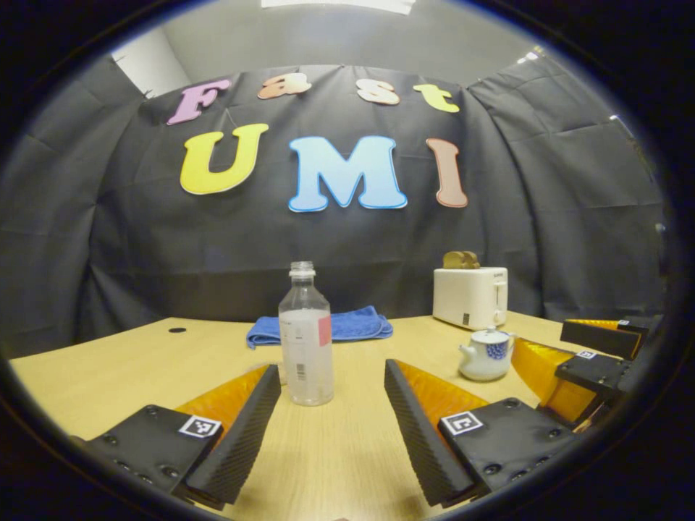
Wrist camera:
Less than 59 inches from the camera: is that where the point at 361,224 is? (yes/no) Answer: yes
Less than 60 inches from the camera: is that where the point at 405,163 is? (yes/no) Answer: yes
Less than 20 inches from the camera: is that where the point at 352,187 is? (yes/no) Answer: no
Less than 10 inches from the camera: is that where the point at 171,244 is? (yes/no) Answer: no
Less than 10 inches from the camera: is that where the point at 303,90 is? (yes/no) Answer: no
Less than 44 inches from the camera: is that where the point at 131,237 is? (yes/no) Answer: yes
